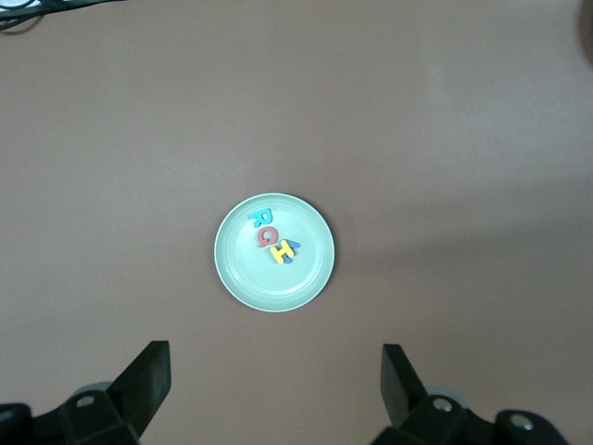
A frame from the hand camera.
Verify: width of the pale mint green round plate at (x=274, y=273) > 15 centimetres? yes
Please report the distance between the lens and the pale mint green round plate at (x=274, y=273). 61.8 centimetres
